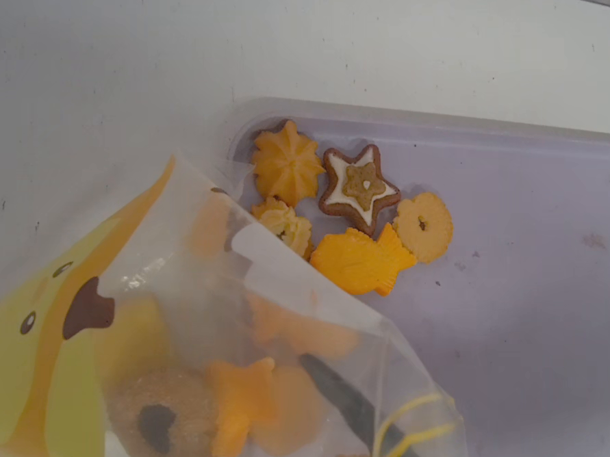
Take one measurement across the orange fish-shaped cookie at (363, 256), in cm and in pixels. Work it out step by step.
Physical size ≈ 4.4 cm
Edges: (338, 234), (394, 283)
Apparent size = √((394 - 338)² + (283 - 234)²) = 74 px
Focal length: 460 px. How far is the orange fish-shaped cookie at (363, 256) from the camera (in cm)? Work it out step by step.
Distance from the camera = focal length × physical size / apparent size = 460 × 4.4 / 74 = 27.4 cm
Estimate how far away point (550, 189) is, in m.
0.359
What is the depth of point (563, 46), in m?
0.402
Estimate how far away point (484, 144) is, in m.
0.341
